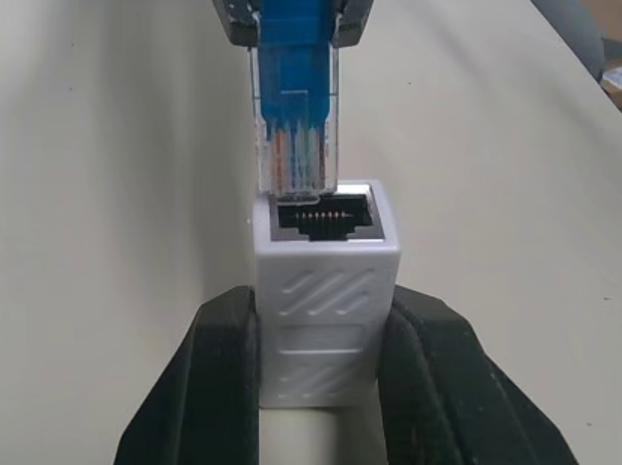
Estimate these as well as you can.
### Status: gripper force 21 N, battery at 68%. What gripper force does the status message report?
The reported gripper force is 21 N.

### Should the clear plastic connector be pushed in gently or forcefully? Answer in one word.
Gently

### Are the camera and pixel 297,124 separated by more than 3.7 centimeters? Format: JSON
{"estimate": true}

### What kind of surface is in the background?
It is a plain, pale surface with a few small dark specks.

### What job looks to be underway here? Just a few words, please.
Plugging in a network cable

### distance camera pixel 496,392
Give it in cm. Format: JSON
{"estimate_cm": 6.8}

